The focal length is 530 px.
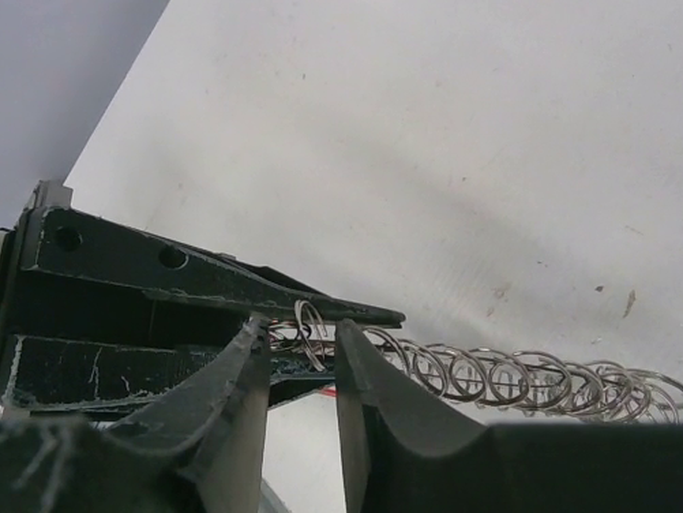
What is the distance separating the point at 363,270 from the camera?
1.254 feet

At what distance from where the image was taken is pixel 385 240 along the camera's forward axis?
380 mm

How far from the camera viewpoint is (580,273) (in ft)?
1.001

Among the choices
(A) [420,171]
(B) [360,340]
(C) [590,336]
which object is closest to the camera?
(B) [360,340]

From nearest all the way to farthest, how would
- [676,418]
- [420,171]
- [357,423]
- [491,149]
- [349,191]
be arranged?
[357,423] → [676,418] → [491,149] → [420,171] → [349,191]

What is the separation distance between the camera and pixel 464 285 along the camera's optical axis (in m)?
0.339

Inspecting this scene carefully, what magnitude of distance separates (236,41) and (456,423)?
54.5cm

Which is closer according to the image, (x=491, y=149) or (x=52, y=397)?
(x=52, y=397)

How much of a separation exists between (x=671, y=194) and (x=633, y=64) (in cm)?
8.6

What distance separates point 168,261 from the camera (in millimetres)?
176

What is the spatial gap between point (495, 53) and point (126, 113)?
44.7 cm

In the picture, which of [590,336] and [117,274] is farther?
[590,336]

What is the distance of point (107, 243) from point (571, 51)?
1.026 feet

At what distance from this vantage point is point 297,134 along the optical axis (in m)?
0.459

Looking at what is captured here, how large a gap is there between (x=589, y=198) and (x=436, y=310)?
11.0cm

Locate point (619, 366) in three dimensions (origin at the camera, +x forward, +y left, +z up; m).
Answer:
(0.281, -0.143, -0.057)

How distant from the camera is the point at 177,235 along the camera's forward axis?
1.663 feet

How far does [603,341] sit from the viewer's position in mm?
289

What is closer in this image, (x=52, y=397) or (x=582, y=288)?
(x=52, y=397)

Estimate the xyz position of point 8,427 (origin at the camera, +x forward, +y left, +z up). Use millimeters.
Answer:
(33, 22, -11)

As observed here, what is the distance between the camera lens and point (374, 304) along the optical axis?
0.369m

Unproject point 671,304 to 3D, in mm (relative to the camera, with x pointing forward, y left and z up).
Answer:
(278, -167, -25)

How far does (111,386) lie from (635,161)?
29.4 centimetres
